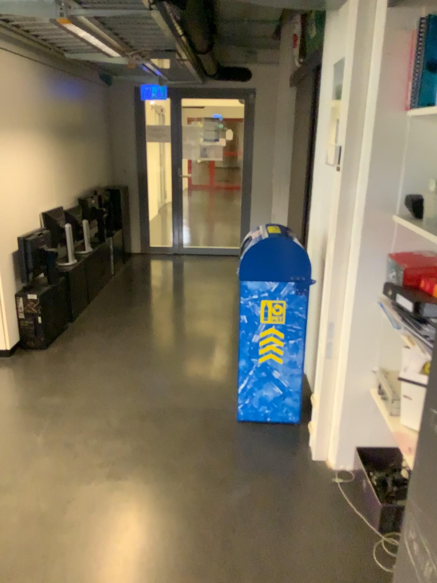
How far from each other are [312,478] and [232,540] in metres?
0.53

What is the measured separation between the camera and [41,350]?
3.57 metres

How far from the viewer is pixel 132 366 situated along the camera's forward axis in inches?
131

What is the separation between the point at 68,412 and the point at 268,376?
1.19 metres

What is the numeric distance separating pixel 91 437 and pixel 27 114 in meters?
2.39

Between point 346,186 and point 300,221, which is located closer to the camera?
point 346,186

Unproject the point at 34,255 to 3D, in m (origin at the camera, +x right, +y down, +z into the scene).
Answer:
(-1.38, -0.23, 3.59)

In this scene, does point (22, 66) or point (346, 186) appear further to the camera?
point (22, 66)

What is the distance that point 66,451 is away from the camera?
96.1 inches

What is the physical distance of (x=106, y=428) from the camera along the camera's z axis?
2633mm

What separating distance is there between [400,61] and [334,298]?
98 centimetres

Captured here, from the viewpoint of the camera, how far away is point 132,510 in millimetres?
2066

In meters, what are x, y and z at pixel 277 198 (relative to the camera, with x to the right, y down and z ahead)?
(0.63, -0.91, 4.98)

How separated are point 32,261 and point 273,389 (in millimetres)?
2086

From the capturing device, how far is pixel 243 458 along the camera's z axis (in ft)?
7.93

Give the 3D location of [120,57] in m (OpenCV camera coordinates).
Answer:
(-0.69, -1.61, 3.37)

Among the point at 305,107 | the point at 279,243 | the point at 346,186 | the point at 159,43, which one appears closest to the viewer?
the point at 346,186

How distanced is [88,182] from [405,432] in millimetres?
4113

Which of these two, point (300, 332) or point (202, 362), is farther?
point (202, 362)

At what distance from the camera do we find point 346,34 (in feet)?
7.67

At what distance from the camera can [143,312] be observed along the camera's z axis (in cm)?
435

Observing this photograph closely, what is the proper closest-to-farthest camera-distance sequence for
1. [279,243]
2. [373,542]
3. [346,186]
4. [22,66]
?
[373,542] < [346,186] < [279,243] < [22,66]

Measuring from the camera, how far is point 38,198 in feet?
12.5
